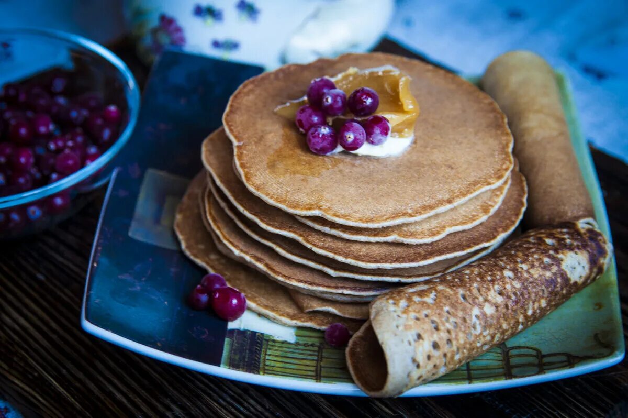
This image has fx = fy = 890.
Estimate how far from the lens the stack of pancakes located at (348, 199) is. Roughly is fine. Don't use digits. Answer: thirty-eight centimetres
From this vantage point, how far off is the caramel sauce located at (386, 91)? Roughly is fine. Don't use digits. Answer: forty-one centimetres
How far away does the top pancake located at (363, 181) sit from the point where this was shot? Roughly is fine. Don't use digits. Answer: thirty-nine centimetres
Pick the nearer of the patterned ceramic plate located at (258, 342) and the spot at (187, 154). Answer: the patterned ceramic plate located at (258, 342)
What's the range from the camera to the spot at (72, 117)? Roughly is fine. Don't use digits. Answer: forty-seven centimetres
